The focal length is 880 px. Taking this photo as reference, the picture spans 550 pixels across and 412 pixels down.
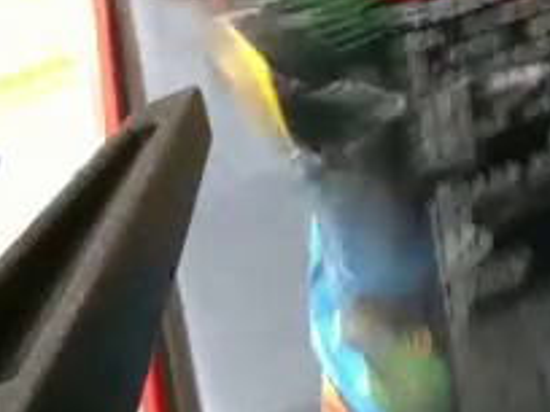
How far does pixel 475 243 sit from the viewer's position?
0.118m

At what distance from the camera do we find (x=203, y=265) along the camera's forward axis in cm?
26.3

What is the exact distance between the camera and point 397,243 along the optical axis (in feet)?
0.394

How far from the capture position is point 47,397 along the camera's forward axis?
8.5cm

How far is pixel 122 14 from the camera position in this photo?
321mm

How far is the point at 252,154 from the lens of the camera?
0.284 metres

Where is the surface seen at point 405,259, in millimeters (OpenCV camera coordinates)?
(18, 7, 123)

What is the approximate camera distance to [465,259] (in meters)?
0.120

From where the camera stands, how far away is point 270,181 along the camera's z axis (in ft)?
0.909

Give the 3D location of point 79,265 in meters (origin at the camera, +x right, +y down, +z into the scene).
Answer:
(-0.019, 0.006, 0.098)

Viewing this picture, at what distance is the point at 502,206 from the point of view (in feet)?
0.370

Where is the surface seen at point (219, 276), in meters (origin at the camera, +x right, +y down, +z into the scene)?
(-0.014, 0.019, 0.259)
